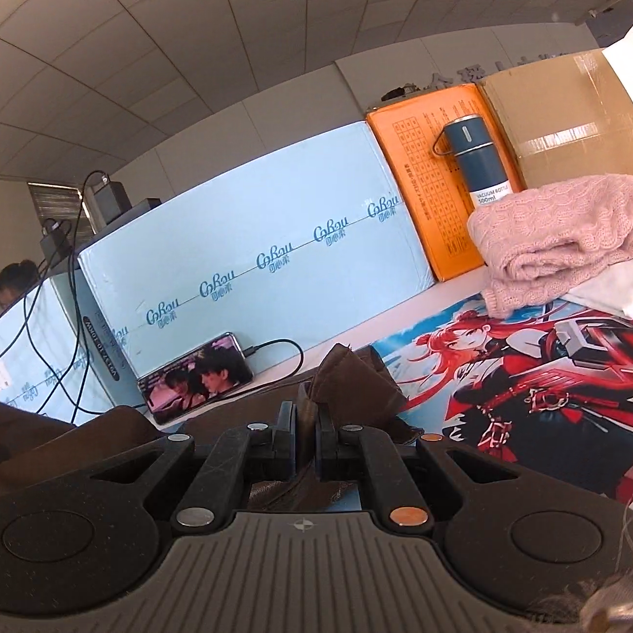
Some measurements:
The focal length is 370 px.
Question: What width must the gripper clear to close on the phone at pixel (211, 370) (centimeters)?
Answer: I'd estimate 7.2 centimeters.

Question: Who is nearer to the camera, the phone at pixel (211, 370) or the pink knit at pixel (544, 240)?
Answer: The closer one is the pink knit.

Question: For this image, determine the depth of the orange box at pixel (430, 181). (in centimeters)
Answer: Approximately 48.7 centimeters.

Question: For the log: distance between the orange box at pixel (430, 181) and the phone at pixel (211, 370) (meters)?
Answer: Roughly 0.416 meters in a straight line.

